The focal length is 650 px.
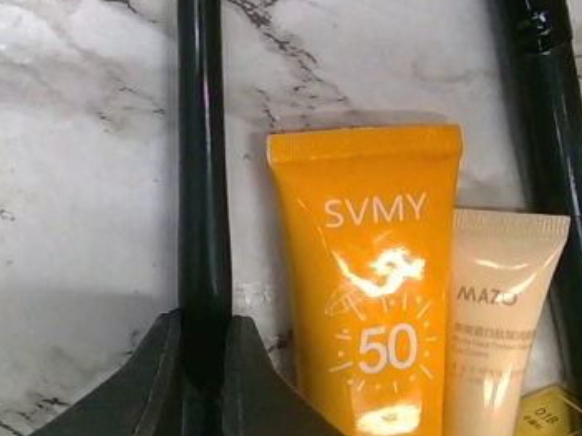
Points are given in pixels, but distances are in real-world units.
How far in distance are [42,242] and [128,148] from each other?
2.8 cm

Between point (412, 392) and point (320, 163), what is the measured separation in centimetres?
5.6

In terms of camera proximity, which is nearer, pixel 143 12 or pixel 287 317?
pixel 143 12

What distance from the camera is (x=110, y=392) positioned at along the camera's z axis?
9.4 cm

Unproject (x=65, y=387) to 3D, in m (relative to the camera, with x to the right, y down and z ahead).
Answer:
(-0.053, 0.039, 0.146)

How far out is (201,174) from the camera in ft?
0.451

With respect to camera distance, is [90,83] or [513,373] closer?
[90,83]

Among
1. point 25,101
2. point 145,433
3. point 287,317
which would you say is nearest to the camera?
point 145,433

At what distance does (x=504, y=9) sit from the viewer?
0.146 metres

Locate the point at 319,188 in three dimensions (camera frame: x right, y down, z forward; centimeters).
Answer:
(0.6, -0.6, 14.1)

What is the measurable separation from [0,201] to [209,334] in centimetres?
5.3

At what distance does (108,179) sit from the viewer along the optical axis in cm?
13.8

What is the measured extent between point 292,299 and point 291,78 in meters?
0.049

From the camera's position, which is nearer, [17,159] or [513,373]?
[17,159]

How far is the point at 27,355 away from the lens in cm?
14.2

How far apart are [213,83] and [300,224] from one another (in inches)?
1.38

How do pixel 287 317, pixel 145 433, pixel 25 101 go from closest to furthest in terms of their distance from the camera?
1. pixel 145 433
2. pixel 25 101
3. pixel 287 317

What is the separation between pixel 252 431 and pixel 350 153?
0.250ft

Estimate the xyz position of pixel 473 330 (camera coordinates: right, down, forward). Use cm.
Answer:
(4.3, 2.7, 15.7)

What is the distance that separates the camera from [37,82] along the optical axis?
0.130m

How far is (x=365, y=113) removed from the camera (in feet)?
0.495

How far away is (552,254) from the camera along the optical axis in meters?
0.154

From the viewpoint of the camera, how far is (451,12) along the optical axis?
5.94 inches
